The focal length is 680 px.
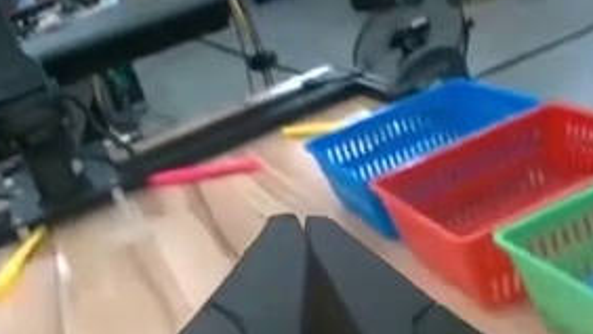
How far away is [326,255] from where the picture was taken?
0.295 feet

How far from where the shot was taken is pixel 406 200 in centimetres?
47.4

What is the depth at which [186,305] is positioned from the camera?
0.50 meters

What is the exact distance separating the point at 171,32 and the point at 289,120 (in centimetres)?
32.1

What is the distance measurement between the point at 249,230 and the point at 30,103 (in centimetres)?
28.3

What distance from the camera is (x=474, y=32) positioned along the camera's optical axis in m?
4.12

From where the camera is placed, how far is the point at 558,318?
1.137ft

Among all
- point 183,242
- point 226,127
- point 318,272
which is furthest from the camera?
point 226,127

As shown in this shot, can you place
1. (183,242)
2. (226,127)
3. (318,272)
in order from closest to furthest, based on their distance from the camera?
1. (318,272)
2. (183,242)
3. (226,127)

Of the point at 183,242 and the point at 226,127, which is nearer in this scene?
the point at 183,242

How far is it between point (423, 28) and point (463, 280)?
274.2 cm

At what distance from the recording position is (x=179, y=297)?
51.7 centimetres

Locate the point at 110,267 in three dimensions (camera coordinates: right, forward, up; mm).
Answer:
(-166, 597, -89)

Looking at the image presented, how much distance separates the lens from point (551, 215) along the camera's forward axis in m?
0.37

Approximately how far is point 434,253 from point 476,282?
36 millimetres

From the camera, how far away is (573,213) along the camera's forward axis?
0.38 meters

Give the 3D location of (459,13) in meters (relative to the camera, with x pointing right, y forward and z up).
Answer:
(0.752, 3.211, 0.719)

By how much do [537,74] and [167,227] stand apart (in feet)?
9.42

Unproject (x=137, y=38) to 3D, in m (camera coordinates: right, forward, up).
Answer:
(-0.246, 1.020, 0.197)

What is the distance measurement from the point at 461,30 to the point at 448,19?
7.5 centimetres

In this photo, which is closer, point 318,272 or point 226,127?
point 318,272

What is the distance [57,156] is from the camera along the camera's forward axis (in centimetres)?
72.7
